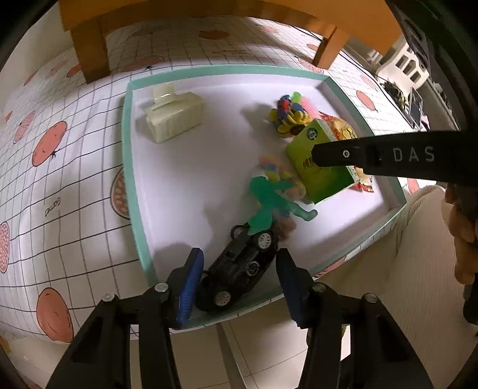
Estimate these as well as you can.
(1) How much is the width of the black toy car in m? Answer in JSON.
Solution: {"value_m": 0.030}
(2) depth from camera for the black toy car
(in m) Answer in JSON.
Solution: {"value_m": 0.107}
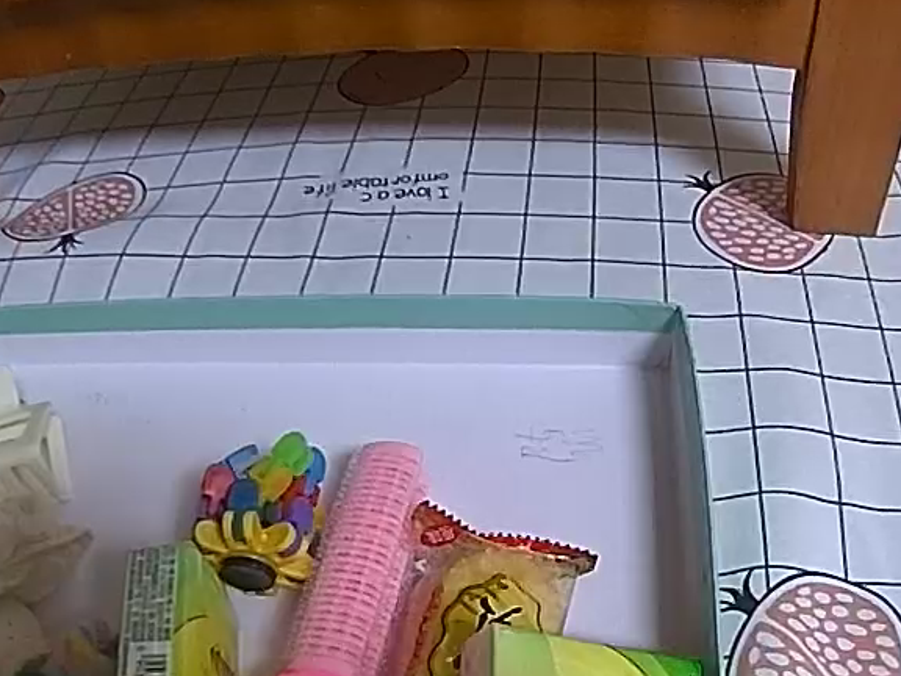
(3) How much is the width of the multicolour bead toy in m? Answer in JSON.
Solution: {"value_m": 0.037}
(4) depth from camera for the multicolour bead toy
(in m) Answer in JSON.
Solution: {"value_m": 0.273}
